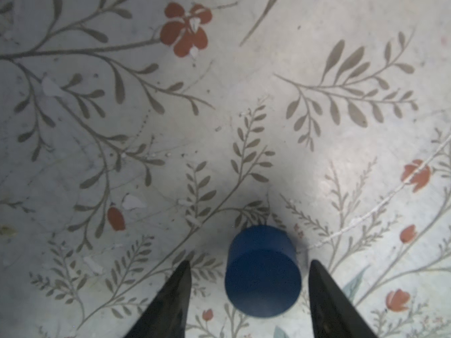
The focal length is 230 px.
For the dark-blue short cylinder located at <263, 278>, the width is 2.9 cm.
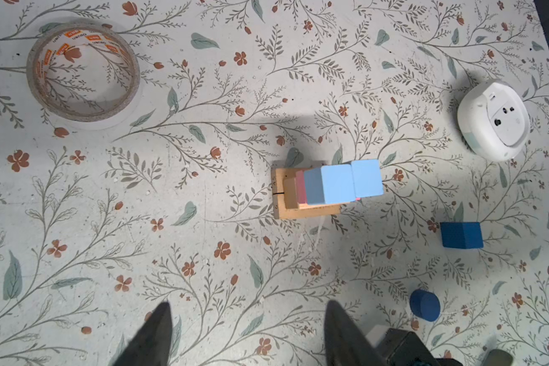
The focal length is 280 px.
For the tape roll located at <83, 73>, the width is 8.9 cm.
